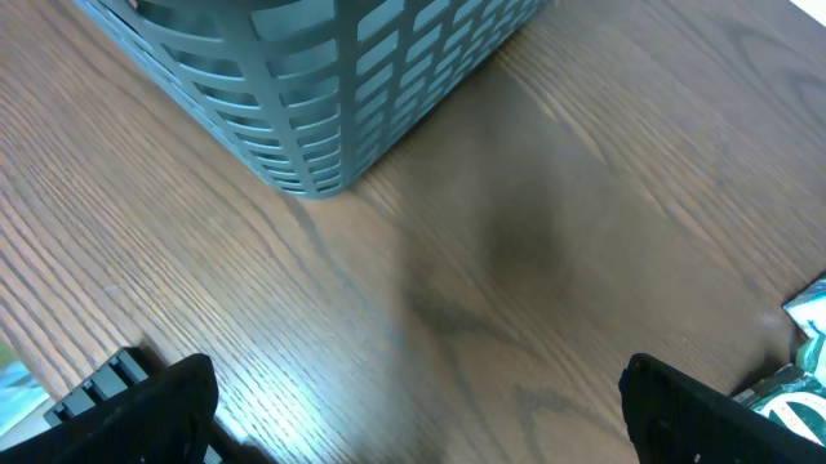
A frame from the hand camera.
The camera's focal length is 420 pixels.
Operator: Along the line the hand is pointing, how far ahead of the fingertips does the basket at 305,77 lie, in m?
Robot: Looks like 0.108 meters.
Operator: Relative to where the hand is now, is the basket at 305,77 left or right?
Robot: Left, that's it.
